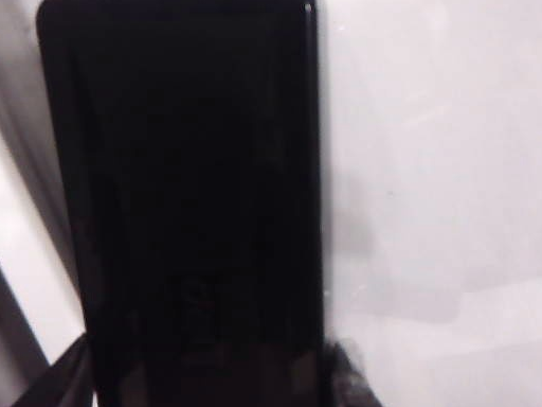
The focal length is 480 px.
### By how much should the gripper move forward to bring its tips level with the black eraser @ (191, 196)? No need to be exact. Tell me briefly.
2 centimetres along the approach axis.

### Left or right of the claw is the glossy whiteboard @ (462, 102)? Tell me briefly.
Right for the glossy whiteboard @ (462, 102).

### The glossy whiteboard @ (462, 102): still ahead of the fingertips after they advance 4.8 centimetres in the direction they face?
No.

### In the wrist camera's image, what's the vertical gap between the glossy whiteboard @ (462, 102) and the gripper's pointing direction? No need to be exact. Tell me briefly.
Offset is 4 centimetres up.

